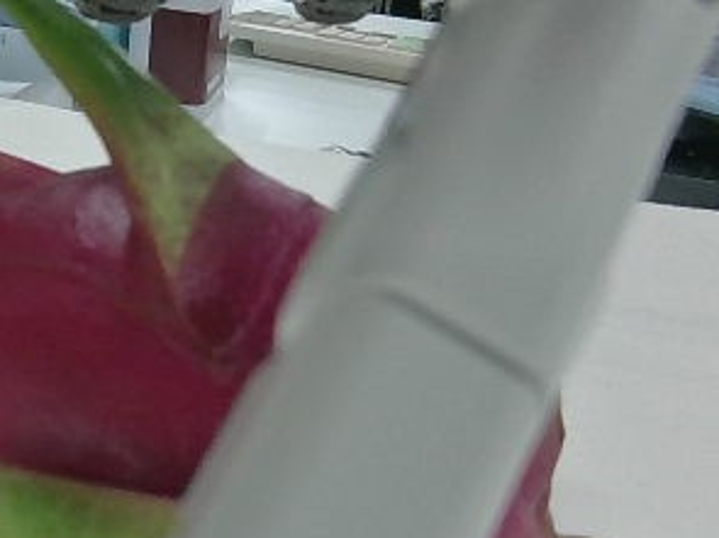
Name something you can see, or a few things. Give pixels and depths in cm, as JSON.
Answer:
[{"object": "dragon fruit", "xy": [113, 383], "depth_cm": 11.9}]

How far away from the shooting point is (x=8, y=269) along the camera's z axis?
126mm

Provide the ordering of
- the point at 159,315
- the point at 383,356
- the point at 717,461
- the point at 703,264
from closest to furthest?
the point at 383,356 < the point at 159,315 < the point at 717,461 < the point at 703,264

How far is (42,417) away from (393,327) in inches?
2.53

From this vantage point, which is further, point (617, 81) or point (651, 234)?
point (651, 234)

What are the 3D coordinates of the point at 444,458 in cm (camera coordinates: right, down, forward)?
(0.5, 1.1, 6.7)

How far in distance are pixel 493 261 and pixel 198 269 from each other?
0.194 feet

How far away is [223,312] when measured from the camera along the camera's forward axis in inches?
4.71

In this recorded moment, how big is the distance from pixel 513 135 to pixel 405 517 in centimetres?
2.3

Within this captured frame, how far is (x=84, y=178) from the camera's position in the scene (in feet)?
0.421

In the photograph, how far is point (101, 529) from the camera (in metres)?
0.114

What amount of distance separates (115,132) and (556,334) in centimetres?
6.9

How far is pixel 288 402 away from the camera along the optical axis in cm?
6.8

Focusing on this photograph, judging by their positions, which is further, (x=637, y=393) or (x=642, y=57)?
(x=637, y=393)

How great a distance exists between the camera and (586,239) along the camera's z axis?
0.226 ft

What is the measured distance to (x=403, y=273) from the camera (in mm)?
67

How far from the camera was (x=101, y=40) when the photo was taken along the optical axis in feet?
0.413

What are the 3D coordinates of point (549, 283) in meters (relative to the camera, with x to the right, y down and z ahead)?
(0.011, 0.001, 0.068)
